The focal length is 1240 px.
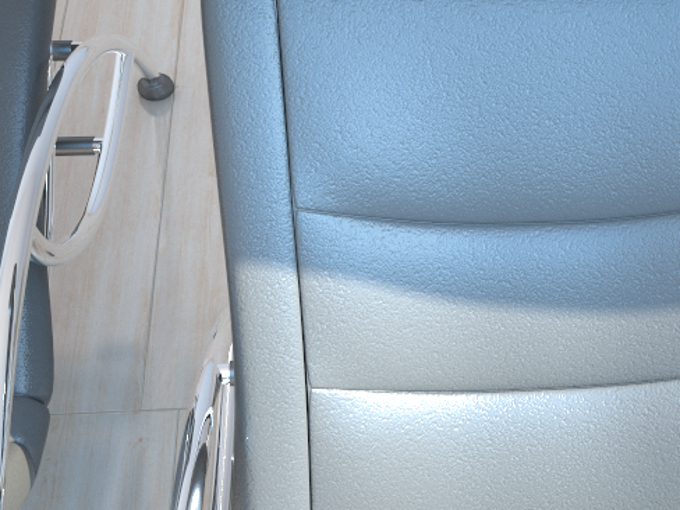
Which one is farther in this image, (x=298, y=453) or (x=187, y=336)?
(x=187, y=336)

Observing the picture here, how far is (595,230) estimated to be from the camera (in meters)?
1.37

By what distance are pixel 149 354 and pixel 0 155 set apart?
0.56 meters

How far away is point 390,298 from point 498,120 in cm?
23

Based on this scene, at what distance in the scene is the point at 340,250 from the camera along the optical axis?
4.38ft

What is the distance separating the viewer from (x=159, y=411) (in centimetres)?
212

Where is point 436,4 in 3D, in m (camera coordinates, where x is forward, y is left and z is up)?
(1.32, -0.10, 0.27)

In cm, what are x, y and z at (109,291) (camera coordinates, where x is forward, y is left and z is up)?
(228, 41, -6)

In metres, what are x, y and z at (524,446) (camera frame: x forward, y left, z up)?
(1.43, -0.21, -0.22)

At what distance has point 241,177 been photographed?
1.31 metres

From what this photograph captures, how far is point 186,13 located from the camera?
2753mm

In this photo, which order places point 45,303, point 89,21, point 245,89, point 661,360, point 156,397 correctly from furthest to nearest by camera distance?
point 89,21 → point 156,397 → point 45,303 → point 661,360 → point 245,89

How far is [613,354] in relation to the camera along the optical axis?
140 centimetres

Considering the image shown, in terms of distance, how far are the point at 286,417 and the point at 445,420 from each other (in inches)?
7.2

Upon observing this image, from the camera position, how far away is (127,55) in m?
2.22

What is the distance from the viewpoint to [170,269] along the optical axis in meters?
2.31

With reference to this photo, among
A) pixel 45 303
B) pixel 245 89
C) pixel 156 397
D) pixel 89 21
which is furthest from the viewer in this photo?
pixel 89 21

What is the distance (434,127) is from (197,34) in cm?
148

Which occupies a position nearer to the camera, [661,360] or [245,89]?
[245,89]

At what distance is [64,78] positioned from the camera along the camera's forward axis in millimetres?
1739

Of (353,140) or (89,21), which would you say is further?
(89,21)

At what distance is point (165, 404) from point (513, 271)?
0.93m

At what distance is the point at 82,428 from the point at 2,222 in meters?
0.49
